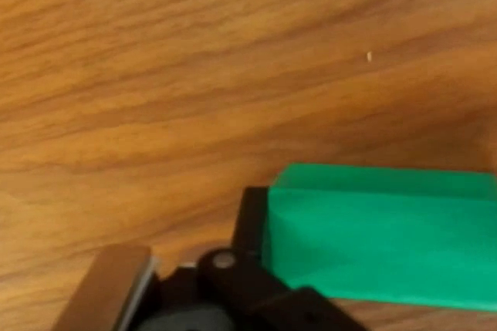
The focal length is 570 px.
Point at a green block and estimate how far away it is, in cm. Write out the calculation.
Position in the image: (389, 250)
Endpoints: (379, 301), (389, 168)
Span in pixels = √((389 - 379)² + (301 - 168)²) = 133 px
Physical span ≈ 3.7 cm
Depth = focal length × physical span / span in pixels = 570 × 3.7 / 133 = 15.9 cm
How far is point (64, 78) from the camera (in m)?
0.18
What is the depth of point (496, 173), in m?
0.16
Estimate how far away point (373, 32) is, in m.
0.16
